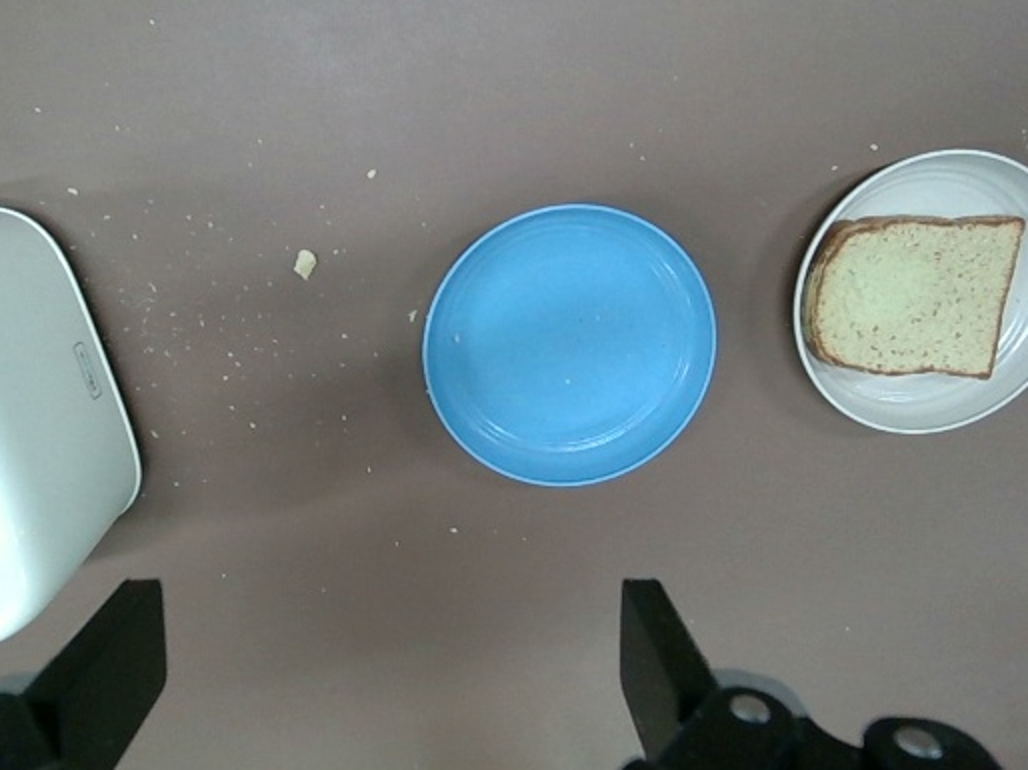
Operator: Name the smaller of the two real objects: the slice or the blue plate located at column 569, row 333.
Robot: The slice
Operator: camera frame: the location of the slice located at column 907, row 293 relative to the blue plate located at column 569, row 333, as left/right, up/down, forward/back distances?
Robot: Right 233 mm, up 28 mm, back 6 mm
